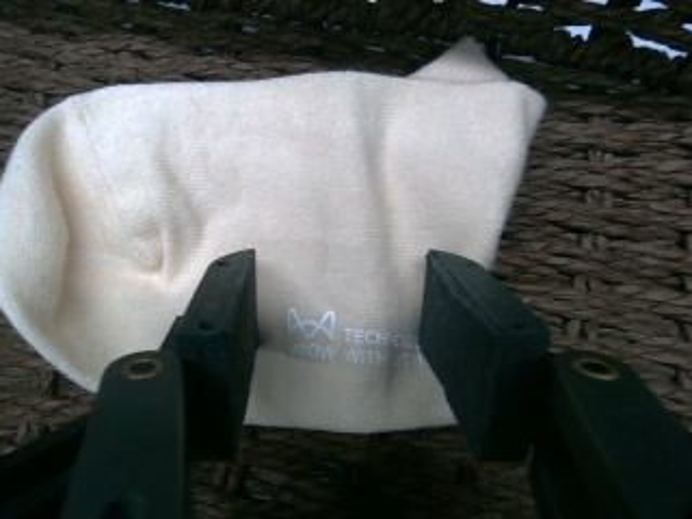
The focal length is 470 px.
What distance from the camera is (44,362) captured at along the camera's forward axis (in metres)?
0.108

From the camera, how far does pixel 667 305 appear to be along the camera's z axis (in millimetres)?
118

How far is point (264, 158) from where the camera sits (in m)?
0.109

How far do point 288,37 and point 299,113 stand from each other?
0.120 ft

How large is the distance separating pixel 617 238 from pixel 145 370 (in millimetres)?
112

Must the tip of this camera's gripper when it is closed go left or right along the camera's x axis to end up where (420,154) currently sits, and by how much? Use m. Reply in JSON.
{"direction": "right", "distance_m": 0.019}

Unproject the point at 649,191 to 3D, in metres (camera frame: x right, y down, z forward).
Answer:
(0.075, -0.017, 0.124)

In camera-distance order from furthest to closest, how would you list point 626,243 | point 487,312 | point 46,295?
point 626,243, point 46,295, point 487,312

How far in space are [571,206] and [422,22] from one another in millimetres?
62

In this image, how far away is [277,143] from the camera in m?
0.109

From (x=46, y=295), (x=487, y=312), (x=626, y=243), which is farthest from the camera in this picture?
(x=626, y=243)

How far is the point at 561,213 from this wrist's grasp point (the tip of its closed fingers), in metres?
0.059

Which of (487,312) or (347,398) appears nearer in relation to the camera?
(487,312)

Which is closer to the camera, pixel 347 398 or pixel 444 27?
pixel 347 398

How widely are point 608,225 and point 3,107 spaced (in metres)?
0.164

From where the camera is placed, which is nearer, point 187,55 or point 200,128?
point 200,128

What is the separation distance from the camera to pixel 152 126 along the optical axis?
10.7cm

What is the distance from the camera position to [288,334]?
97 mm

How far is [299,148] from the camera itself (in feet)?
0.357

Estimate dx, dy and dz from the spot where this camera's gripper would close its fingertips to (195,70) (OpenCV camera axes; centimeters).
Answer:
(-4.0, -6.0, 1.5)

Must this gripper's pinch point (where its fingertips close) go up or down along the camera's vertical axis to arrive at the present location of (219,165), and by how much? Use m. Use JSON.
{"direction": "up", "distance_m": 0.029}

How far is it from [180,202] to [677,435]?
0.097m

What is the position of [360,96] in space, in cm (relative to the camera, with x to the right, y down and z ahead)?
(0.3, -3.8, 11.0)

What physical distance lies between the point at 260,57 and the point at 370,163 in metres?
0.050

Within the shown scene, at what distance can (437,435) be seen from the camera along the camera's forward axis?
111 millimetres

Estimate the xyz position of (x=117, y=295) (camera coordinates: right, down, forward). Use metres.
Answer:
(-0.053, 0.008, 0.104)

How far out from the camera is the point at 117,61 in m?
0.128
